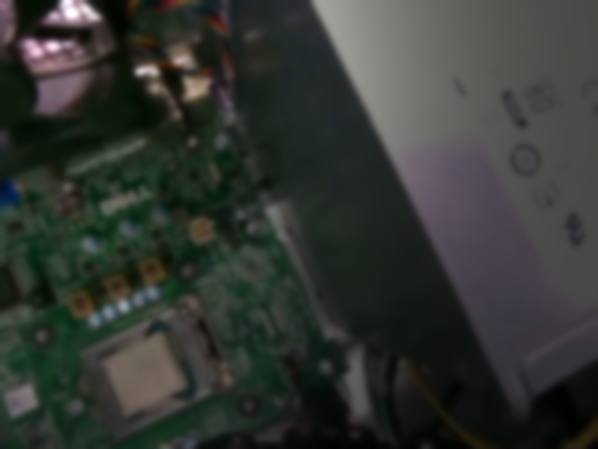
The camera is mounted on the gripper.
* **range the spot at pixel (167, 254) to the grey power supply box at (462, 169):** 16.4 centimetres
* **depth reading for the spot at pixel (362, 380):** 21.9 centimetres
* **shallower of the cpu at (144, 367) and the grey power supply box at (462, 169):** the grey power supply box
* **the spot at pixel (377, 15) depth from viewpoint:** 8.4 centimetres
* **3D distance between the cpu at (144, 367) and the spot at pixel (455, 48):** 18.5 centimetres
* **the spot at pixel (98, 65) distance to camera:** 13.3 centimetres
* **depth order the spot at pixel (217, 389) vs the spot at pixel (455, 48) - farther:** the spot at pixel (217, 389)
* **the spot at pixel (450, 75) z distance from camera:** 8.4 centimetres
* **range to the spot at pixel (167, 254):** 20.8 centimetres
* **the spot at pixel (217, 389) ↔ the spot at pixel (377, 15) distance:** 17.8 centimetres
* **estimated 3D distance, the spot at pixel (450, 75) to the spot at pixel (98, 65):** 11.1 centimetres
